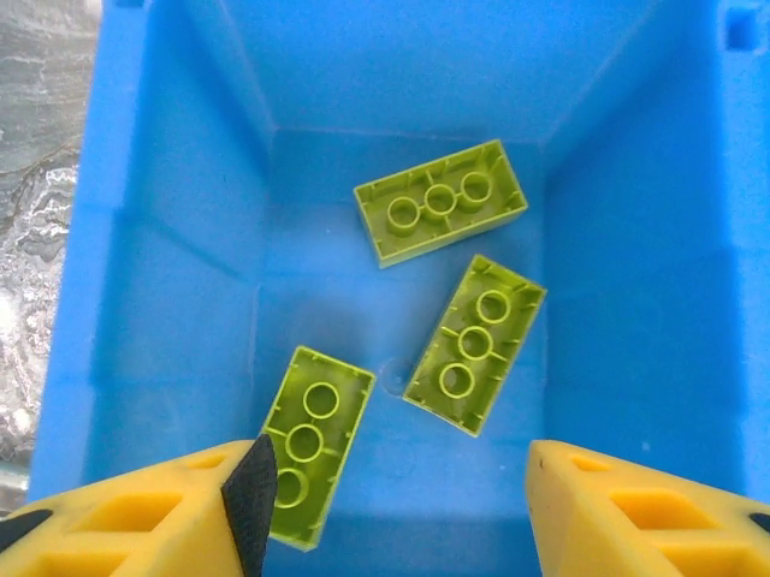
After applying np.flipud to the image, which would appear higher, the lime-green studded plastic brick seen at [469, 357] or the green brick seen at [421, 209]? the lime-green studded plastic brick
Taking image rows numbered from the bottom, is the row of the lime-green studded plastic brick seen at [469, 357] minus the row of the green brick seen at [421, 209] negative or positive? negative
